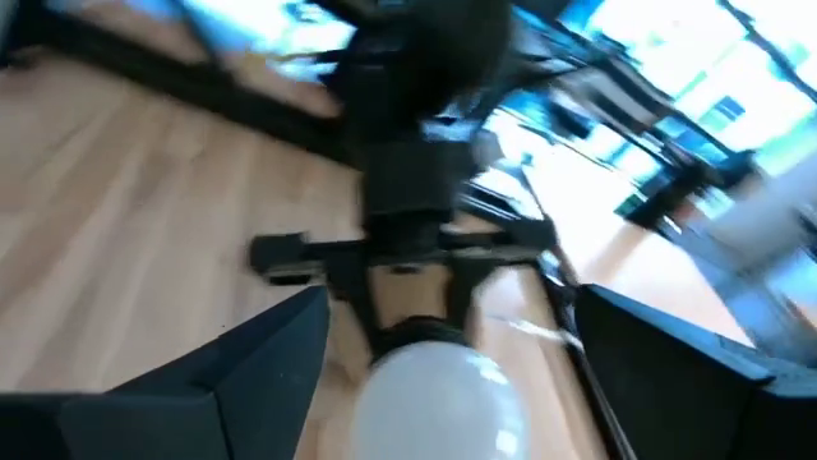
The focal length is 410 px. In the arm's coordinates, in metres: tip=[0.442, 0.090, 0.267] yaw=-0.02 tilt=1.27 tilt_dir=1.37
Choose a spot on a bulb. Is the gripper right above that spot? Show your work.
Bulb: pixel (438, 408)
Spot straight below the gripper: (379, 376)
Offset right in the image: about 0.015 m
Offset up in the image: about -0.011 m
Image right, in the arm's axes = (cos(yaw), sin(yaw)) = (cos(-0.02), sin(-0.02)) = (1.000, -0.020)
Image up, in the arm's axes = (-sin(yaw), cos(yaw)) = (0.020, 1.000)
Move = offset right * image right + offset up * image up = 0.015 * (1.000, -0.020) + (-0.011) * (0.020, 1.000) = (0.015, -0.011) m
Target = tip + move = (0.442, 0.090) + (0.015, -0.011) = (0.457, 0.079) m
Length of the move = sqrt(0.015^2 + (-0.011)^2) = 0.019 m
Lined up (within 0.02 m)? 0.019 < 0.02, so yes
